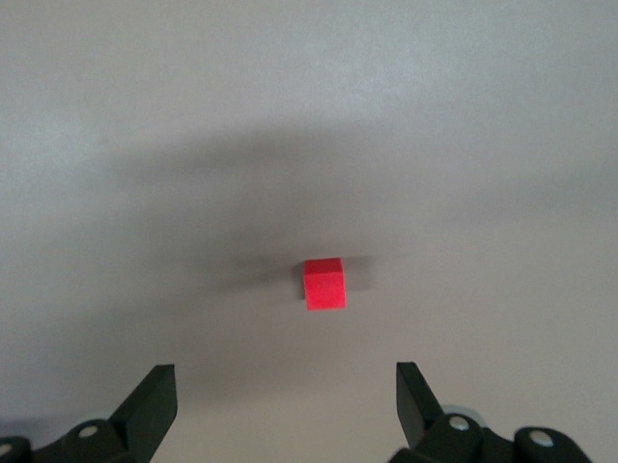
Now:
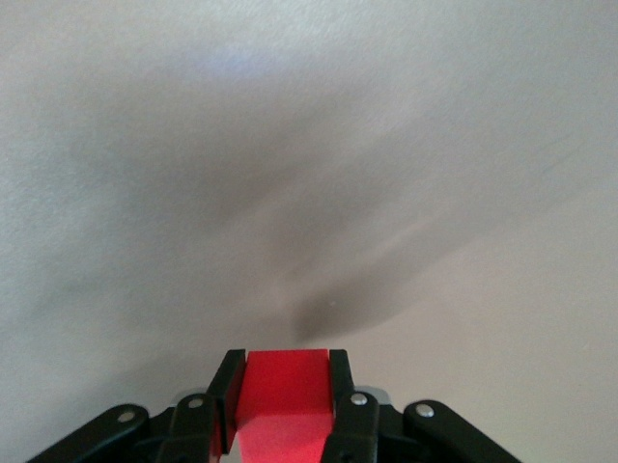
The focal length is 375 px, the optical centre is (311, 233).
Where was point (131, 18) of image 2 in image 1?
[238, 120]
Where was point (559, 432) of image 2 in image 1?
[377, 429]
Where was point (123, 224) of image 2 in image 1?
[191, 197]
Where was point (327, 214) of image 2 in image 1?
[285, 232]
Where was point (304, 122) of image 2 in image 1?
[290, 186]
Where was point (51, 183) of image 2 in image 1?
[171, 167]
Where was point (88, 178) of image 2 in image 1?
[188, 171]
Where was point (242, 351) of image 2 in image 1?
on the gripper
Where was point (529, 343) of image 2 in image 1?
[371, 354]
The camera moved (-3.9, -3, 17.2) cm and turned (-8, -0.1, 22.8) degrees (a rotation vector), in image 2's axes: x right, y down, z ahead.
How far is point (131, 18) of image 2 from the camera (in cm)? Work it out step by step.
In image 1: (238, 120)
Lens distortion: small
Corrected for the turn = (238, 120) rotated by (8, 0.1, -22.8) degrees = (185, 101)
Disparity in y = 101 - 18 = 83 px
Pixels from centre = 101 - 233 = -132 px
Depth = (focal length · move down - pixels from centre · move ahead) / disparity = (375 · (-3) - (-132) · 17.2) / 83 = (-1125 - (-2270.4)) / 83 = 1145.4 / 83 = 13.8 cm
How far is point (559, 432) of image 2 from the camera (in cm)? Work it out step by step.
In image 1: (377, 429)
Lens distortion: small
Corrected for the turn = (377, 429) rotated by (8, 0.1, -22.8) degrees = (431, 330)
Disparity in x = 431 - 559 = -128 px
Pixels from centre = 431 - 311 = 120 px
Depth = (focal length · move right - pixels from centre · move ahead) / disparity = (375 · (-3.9) - 120 · 17.2) / (-128) = (-1462.5 - 2064) / (-128) = -3526.5 / (-128) = 27.6 cm
